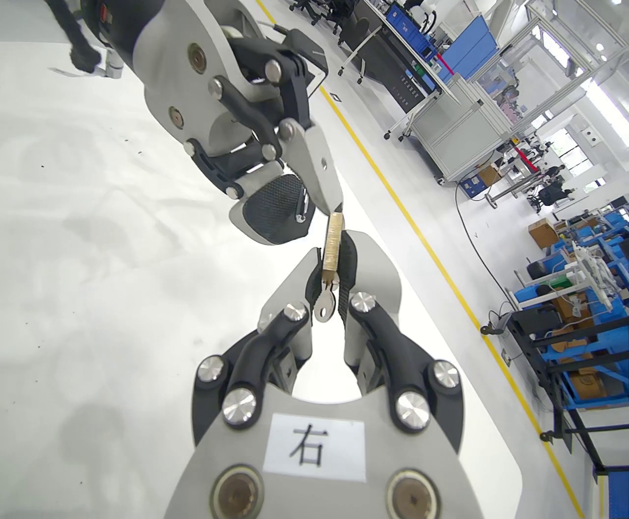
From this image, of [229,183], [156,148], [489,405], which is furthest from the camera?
[489,405]

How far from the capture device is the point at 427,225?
232.8 cm

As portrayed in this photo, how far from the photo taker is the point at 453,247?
7.942 ft

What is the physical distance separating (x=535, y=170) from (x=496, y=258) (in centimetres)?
234.2

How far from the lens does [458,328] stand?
1801 mm

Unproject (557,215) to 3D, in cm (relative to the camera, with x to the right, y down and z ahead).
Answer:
(577.2, -77.8, 535.7)

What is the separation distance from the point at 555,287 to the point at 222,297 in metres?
3.82

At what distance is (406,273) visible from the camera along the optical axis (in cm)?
177.8

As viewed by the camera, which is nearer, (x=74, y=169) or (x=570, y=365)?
(x=74, y=169)

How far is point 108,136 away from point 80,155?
45 mm

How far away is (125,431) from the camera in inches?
6.94

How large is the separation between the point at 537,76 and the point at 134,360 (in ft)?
12.50

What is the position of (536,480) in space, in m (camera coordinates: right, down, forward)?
(1.578, 1.704, 1.450)

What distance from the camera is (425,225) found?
90.81 inches

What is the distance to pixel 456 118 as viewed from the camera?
279.6 centimetres

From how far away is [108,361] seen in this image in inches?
7.54

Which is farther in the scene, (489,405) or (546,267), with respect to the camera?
(546,267)

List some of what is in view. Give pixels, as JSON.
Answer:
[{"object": "lock", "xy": [335, 233]}, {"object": "key", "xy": [325, 306]}]
